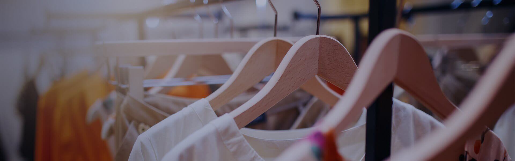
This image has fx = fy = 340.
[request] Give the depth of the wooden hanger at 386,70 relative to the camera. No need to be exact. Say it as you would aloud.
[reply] fifty-seven centimetres
